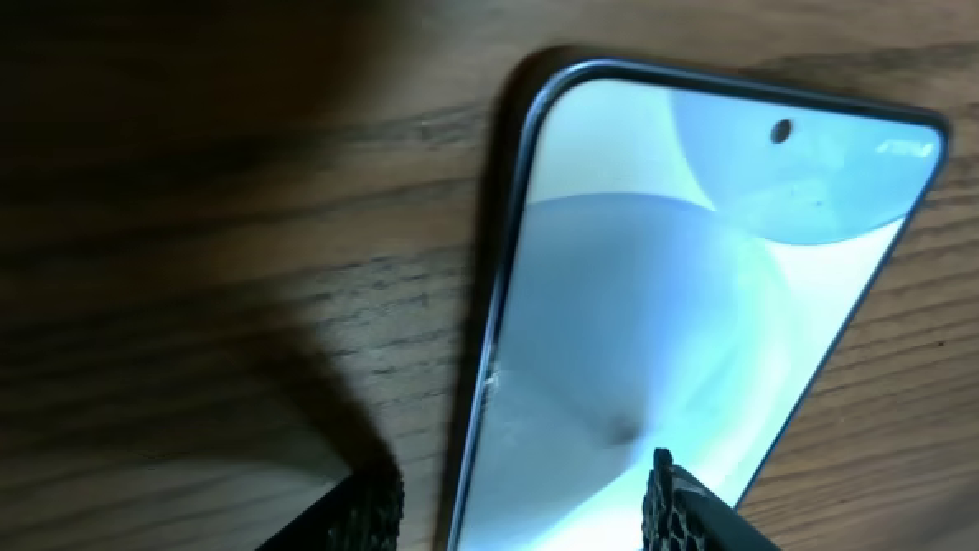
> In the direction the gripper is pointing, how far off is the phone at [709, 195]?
roughly 8 mm
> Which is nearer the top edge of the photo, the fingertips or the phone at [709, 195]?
the phone at [709, 195]
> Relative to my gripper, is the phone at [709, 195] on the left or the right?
right
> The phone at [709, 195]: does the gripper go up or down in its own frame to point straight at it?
up
